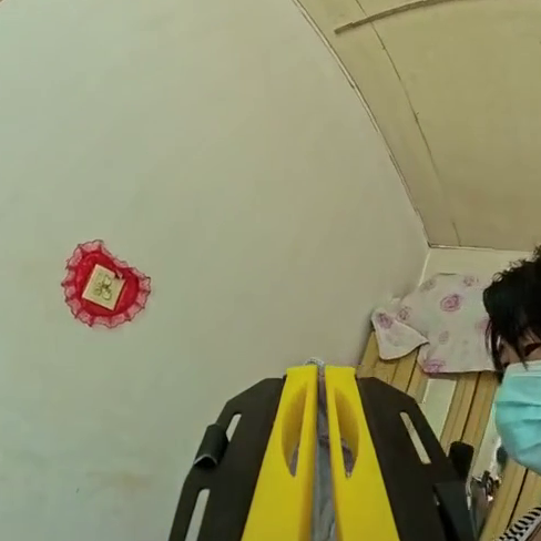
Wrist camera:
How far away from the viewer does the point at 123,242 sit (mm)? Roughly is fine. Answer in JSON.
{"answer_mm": 829}
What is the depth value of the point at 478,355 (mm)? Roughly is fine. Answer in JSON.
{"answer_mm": 1226}
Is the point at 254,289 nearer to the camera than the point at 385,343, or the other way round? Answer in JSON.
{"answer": "point at 254,289"}
